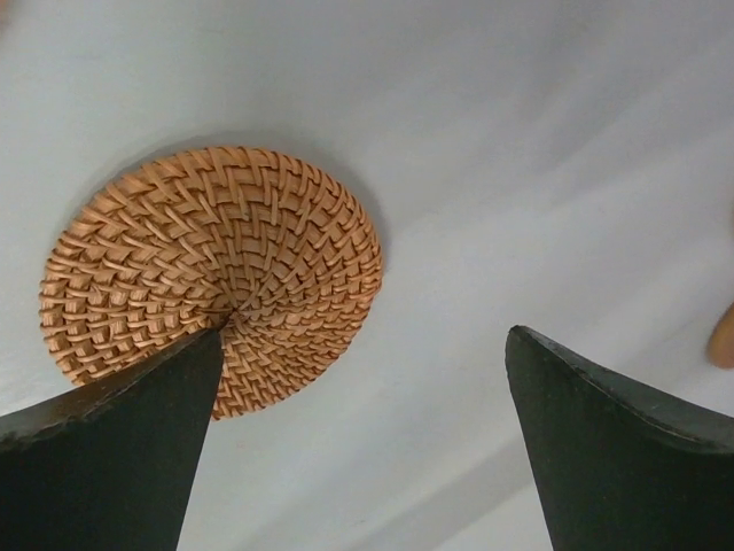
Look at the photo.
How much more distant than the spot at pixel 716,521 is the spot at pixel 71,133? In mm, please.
My estimate is 49 mm.
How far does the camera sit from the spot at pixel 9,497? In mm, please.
I'd say 62 mm.
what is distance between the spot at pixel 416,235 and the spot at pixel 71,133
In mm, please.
Around 103 mm, point to point.
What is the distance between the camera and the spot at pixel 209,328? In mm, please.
I'd estimate 145 mm.
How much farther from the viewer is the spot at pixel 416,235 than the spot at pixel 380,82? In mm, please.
Depth difference is 37 mm.
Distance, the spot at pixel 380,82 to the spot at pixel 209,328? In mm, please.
Roughly 85 mm.
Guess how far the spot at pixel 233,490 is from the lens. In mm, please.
It's 213 mm away.
